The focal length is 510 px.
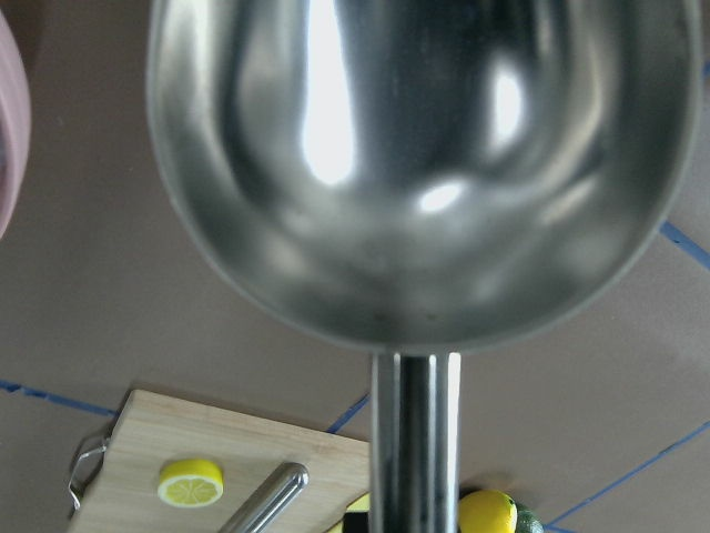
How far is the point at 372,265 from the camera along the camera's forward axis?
0.114m

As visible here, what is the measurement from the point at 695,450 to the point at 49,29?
2.550 ft

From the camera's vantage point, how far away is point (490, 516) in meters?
0.587

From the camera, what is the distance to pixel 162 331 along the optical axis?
400mm

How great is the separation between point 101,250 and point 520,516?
57.9cm

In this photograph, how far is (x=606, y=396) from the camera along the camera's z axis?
0.538 metres

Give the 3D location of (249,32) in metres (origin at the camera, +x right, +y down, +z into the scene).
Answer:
(-0.024, -0.052, 0.115)

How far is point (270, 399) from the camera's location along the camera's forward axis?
46.7cm

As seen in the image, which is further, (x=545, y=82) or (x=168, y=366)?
(x=168, y=366)

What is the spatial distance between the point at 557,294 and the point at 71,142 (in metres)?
0.292

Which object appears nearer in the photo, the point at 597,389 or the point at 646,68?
the point at 646,68

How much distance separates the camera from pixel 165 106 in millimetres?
107

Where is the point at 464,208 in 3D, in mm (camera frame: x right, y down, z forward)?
(25, -13, 121)

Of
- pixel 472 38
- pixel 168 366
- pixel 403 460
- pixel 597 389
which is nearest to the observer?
pixel 403 460

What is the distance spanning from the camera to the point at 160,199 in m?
0.330

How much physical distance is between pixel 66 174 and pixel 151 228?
0.193 ft

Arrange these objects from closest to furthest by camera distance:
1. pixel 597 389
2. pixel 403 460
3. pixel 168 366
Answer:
pixel 403 460, pixel 168 366, pixel 597 389

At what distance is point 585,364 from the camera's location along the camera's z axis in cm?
49.9

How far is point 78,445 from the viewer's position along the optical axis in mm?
472

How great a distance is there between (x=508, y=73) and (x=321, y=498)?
1.713 ft

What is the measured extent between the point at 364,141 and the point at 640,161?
0.063m

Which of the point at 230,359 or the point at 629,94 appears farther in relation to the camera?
the point at 230,359

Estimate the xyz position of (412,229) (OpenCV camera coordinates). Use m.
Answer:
(0.013, -0.008, 0.118)
